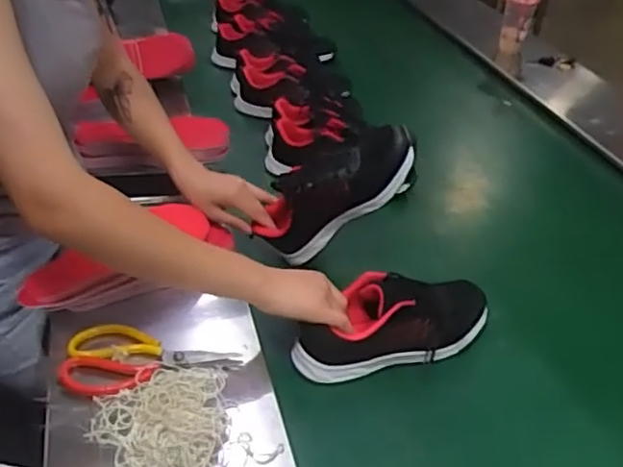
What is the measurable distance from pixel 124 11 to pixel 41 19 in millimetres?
1266

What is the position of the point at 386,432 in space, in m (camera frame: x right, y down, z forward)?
(0.087, 0.233, 0.772)

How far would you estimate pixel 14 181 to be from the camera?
0.601 meters

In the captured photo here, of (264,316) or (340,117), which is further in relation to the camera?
(340,117)

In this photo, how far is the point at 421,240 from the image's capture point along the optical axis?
1.079 meters

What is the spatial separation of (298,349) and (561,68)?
4.109 ft

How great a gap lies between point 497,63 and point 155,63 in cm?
92.1

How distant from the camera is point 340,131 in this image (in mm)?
1146

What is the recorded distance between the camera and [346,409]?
0.787 m

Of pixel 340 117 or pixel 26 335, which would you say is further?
pixel 340 117

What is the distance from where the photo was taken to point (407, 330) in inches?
31.50

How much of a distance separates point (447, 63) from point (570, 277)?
96.5cm

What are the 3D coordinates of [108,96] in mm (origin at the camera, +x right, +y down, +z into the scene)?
(-298, -201, 968)

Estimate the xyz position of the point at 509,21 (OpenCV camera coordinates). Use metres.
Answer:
(0.523, -0.561, 1.747)

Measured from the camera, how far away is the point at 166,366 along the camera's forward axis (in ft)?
2.426

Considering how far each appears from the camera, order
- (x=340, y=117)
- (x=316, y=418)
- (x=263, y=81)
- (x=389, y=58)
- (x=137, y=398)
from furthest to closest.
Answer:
(x=389, y=58), (x=263, y=81), (x=340, y=117), (x=316, y=418), (x=137, y=398)

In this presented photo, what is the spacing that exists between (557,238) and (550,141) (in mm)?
348

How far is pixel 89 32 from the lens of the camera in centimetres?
82.1

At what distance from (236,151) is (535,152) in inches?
23.75

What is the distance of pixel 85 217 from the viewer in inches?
24.87

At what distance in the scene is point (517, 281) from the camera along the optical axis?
3.352ft

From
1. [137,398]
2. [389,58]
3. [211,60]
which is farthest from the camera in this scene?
[389,58]

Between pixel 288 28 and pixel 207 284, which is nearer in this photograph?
pixel 207 284
